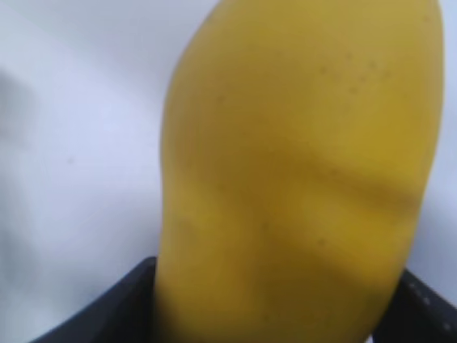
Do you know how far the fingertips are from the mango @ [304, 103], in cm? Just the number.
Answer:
6.7
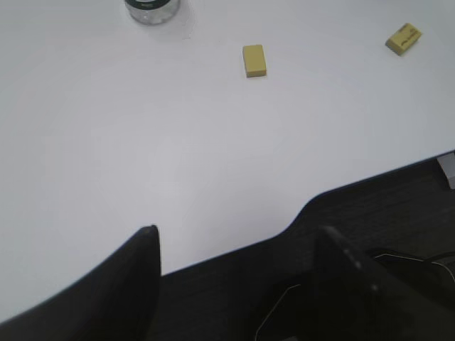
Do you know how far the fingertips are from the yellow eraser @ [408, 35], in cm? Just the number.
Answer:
36.2
